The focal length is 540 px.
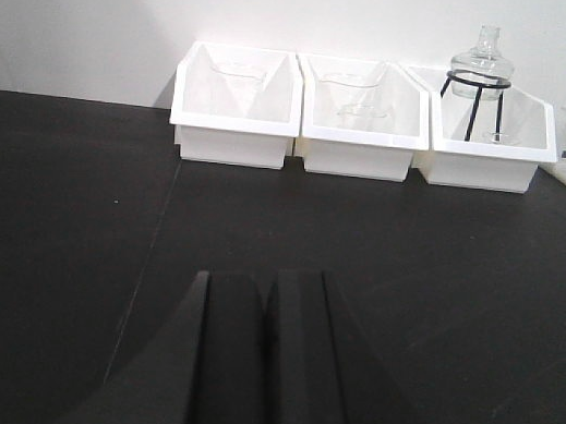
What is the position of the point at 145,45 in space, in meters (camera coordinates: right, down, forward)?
(-0.208, -0.253, 0.799)

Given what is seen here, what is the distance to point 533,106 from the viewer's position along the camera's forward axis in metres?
0.705

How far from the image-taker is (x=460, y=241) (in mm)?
565

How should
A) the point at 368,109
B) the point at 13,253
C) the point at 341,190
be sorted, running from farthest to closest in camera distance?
the point at 368,109 > the point at 341,190 > the point at 13,253

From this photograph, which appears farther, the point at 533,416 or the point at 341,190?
the point at 341,190

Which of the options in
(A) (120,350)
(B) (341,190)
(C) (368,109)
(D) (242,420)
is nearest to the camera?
(D) (242,420)

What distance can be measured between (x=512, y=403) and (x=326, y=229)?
23.4cm

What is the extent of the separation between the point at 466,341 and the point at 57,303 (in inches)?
11.86

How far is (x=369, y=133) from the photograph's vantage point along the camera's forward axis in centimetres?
64.2

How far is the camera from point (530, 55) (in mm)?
840

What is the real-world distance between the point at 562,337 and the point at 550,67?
0.559 metres

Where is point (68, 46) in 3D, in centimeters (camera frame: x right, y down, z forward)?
(-32.3, -24.9, 79.3)

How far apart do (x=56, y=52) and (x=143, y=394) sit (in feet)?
2.732

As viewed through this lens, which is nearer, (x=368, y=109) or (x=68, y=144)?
(x=68, y=144)

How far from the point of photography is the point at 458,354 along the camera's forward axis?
40.4 centimetres

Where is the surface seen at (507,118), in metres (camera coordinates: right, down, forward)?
(0.307, -0.129, 0.749)

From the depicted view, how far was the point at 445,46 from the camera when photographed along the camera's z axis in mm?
826

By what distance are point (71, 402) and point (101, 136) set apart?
1.466 ft

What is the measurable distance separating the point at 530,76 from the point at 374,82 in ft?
0.833

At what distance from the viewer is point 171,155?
671 millimetres

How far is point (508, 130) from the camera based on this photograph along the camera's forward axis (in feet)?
2.438

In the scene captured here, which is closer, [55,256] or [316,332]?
[316,332]

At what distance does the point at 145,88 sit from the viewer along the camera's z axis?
83.1cm
